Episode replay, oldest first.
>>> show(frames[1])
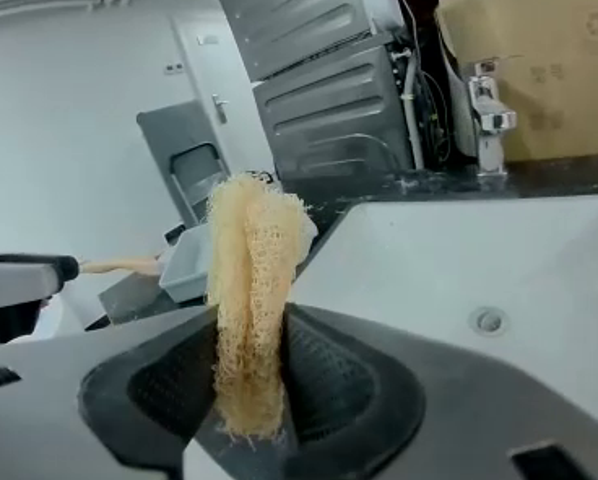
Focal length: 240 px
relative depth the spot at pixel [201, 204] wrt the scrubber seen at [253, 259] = 1.9 m.
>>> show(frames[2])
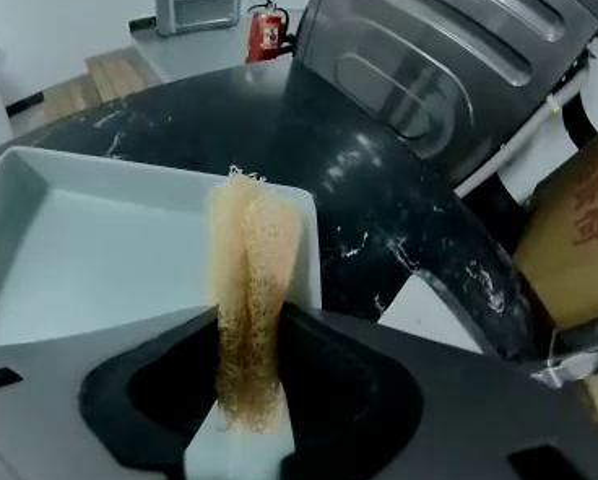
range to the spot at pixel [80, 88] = 1.0 m.
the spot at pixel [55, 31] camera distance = 0.7 m.
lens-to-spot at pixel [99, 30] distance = 0.9 m.
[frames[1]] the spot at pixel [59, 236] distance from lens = 1.3 m.
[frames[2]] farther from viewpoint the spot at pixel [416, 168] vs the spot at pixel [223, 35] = The spot at pixel [223, 35].
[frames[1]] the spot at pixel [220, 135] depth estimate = 2.3 m.
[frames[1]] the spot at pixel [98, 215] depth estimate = 1.5 m.
